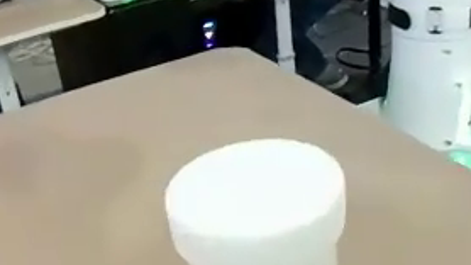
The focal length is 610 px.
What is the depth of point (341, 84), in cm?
282.4
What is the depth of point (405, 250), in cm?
40.2
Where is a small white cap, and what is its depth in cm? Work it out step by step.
Position in the image: (258, 206)
Edges: (166, 207), (344, 207)
Apparent size = 344 - 166 = 178 px
Physical size ≈ 4.8 cm
Distance from the camera = focal length × physical size / apparent size = 610 × 4.8 / 178 = 16.4 cm
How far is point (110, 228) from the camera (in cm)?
45.0
